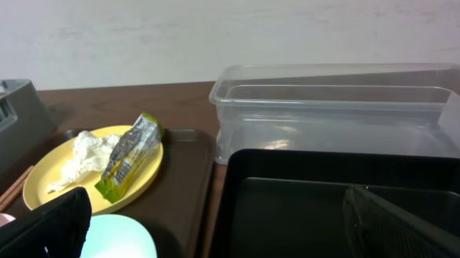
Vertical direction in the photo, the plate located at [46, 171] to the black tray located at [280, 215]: down.
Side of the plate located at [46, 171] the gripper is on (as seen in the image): right
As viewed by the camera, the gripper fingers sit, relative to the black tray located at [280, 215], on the left.
